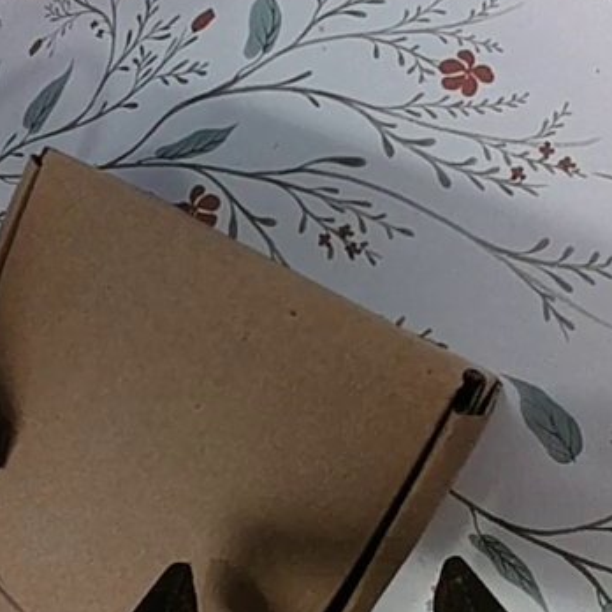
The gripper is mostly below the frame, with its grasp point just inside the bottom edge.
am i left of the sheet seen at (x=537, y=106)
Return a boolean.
True
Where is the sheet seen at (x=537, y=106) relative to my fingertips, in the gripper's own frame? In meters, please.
Right by 0.060 m, up by 0.067 m and forward by 0.089 m.
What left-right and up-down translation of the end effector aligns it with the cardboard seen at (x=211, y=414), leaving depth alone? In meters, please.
Left by 0.018 m and up by 0.022 m.
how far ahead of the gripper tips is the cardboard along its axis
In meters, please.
0.021 m.
